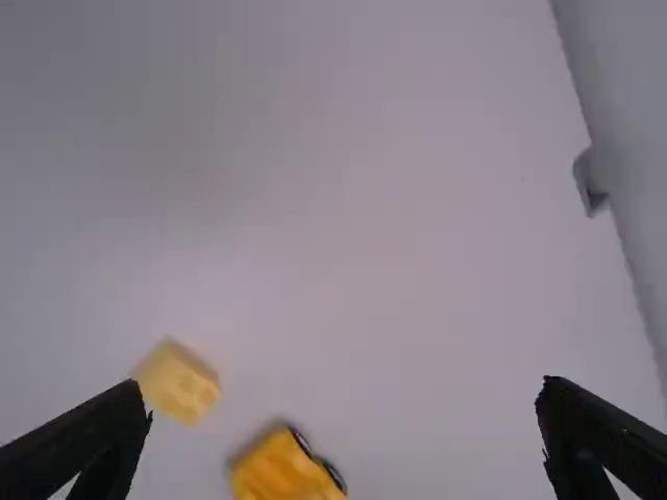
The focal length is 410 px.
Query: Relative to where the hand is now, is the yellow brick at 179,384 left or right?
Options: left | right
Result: left
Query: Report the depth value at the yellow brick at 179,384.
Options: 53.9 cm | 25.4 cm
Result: 25.4 cm
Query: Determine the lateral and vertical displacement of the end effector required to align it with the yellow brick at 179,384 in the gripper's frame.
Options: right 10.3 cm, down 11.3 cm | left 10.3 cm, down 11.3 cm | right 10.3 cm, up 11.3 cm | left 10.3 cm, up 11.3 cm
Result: left 10.3 cm, down 11.3 cm
